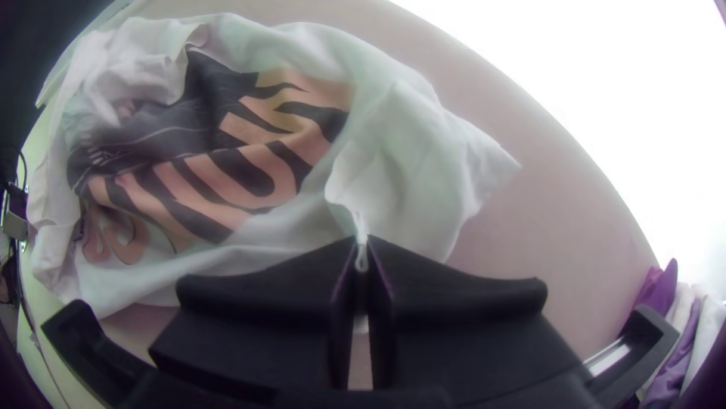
### How far is the t-shirt at [411, 129] from where the picture was taken in cm? Round it. Reply in plain English.
About 14 cm.

### Depth check: is the spot at pixel [541, 253] in front of the spot at pixel [165, 197] from the camera's point of view? Reply YES or NO.
NO

### What's the straight distance from the t-shirt at [411, 129] over to the spot at pixel [310, 120] in cm? Round it. Reply in plain English.
Estimated: 7 cm.

### Tell me which of the spot at pixel [431, 48] and the spot at pixel [206, 69] is more distant from the lens. Reply in plain English.
the spot at pixel [431, 48]

